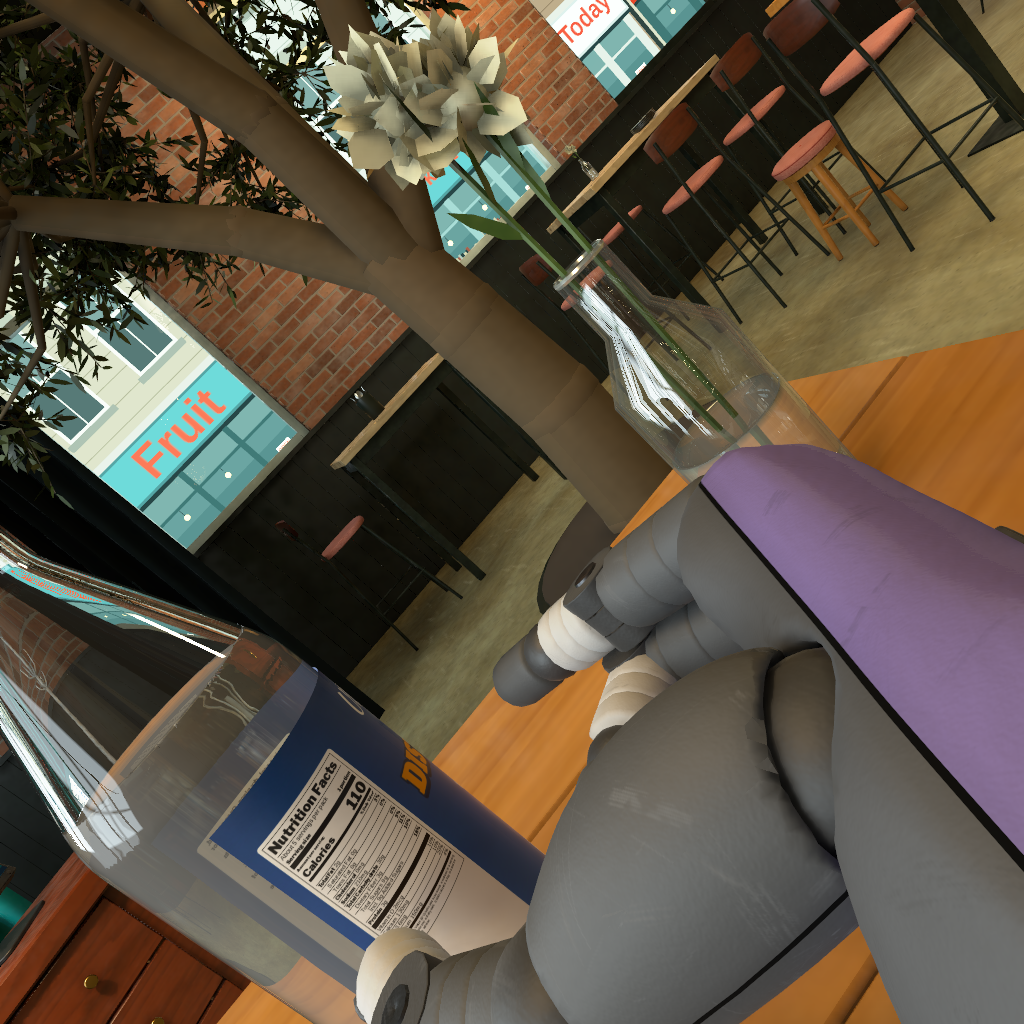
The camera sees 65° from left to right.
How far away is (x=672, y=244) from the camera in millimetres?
6117

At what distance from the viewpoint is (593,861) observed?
8.5cm

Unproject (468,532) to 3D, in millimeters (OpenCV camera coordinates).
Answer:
(-306, 144, 5686)

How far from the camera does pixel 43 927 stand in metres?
2.00

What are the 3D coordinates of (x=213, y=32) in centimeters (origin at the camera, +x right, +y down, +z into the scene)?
(-73.3, -117.7, 198.2)

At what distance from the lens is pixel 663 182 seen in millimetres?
6086

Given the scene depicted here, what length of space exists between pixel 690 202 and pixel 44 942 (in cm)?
594.8

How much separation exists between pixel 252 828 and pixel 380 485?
4357 mm

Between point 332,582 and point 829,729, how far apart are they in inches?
216.49

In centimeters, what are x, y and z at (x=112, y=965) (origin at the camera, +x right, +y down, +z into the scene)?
(-102.1, 115.9, 206.4)

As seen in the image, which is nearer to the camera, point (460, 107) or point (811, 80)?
point (460, 107)

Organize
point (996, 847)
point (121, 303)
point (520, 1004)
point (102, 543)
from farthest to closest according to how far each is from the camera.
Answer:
1. point (102, 543)
2. point (121, 303)
3. point (520, 1004)
4. point (996, 847)

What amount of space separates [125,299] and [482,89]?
9.523ft

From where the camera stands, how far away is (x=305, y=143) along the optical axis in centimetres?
167.7

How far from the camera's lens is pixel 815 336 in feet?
11.32

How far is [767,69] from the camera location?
20.781 ft

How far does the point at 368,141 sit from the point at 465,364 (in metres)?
1.66

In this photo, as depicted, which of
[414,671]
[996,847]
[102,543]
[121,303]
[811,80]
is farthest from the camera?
[811,80]

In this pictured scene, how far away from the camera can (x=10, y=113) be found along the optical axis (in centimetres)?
230.1

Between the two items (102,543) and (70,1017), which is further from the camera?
(102,543)

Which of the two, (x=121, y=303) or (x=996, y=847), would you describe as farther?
(x=121, y=303)

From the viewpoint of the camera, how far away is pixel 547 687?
184 mm

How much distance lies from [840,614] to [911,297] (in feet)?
11.04
